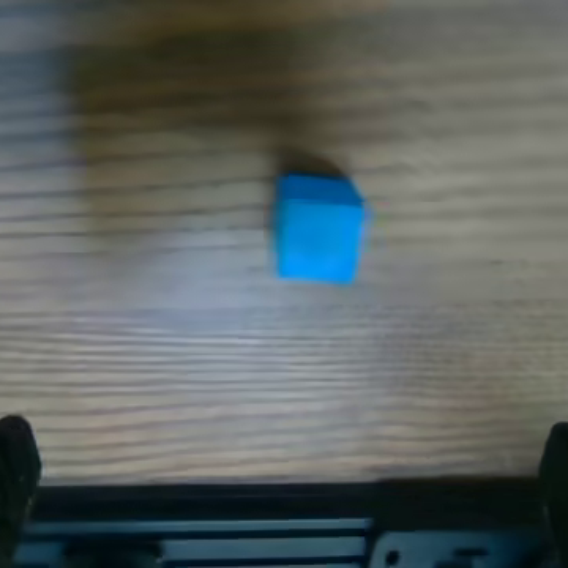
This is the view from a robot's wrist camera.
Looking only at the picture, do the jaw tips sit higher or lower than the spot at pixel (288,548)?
higher
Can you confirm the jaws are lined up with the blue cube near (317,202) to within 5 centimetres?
yep
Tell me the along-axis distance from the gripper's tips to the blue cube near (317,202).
about 7 centimetres
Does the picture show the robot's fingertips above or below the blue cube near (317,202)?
below
